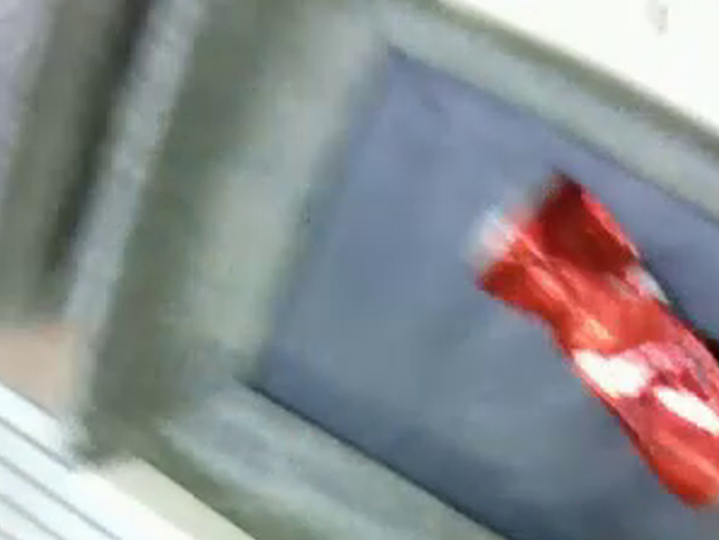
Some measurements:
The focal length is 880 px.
Estimate the camera's range to point (589, 257).
1: 30.6 centimeters
2: 46.9 centimeters

1

What distance is there between point (589, 257) and point (429, 61)?
1: 6.0 centimeters
2: 10.4 centimeters
3: 3.5 centimeters
4: 2.0 centimeters

2

What depth would a depth sensor at the camera report for point (148, 272)?
1: 33.3 centimeters
2: 55.2 centimeters

1

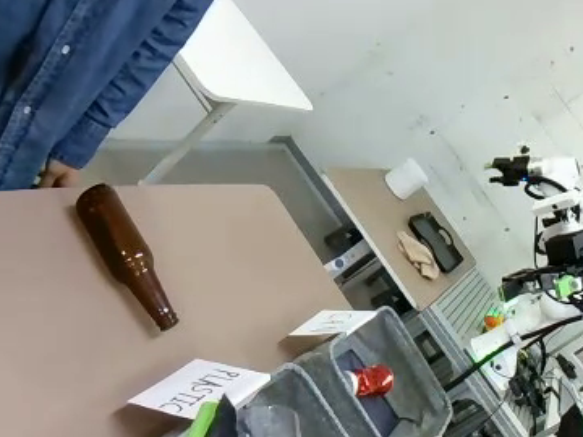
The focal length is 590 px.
Estimate the camera's range to point (243, 149).
1: 353.8 centimeters
2: 611.4 centimeters

1

What distance is there between point (465, 358) and point (68, 99)?
1: 759.7 centimeters
2: 1641.5 centimeters
3: 351.6 centimeters
4: 162.7 centimeters

4

What depth would a depth sensor at the camera report for point (68, 99)?
1: 66.1 centimeters
2: 33.5 centimeters
3: 8.6 centimeters
4: 16.9 centimeters

1

